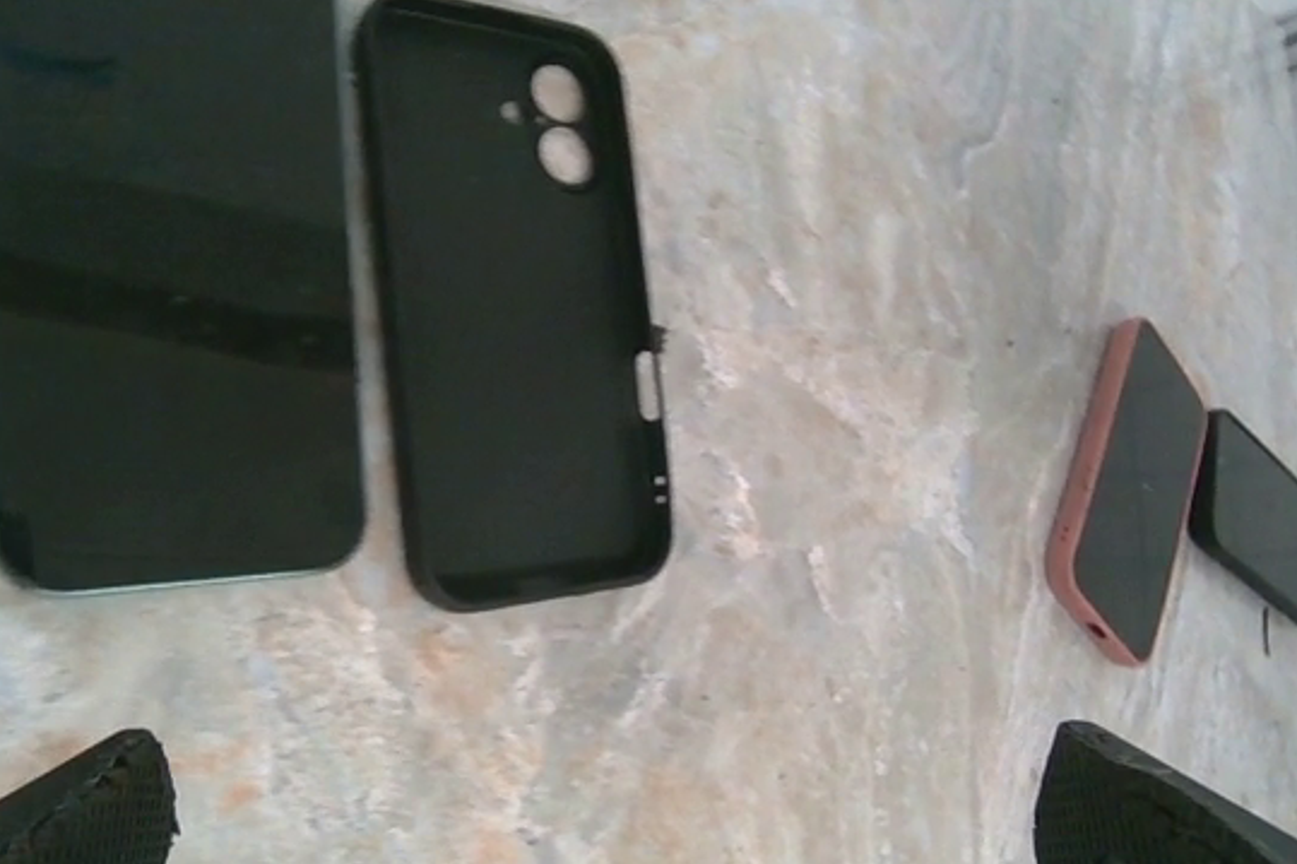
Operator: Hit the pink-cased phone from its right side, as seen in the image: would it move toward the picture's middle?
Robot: yes
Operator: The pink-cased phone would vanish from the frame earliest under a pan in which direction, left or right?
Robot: left
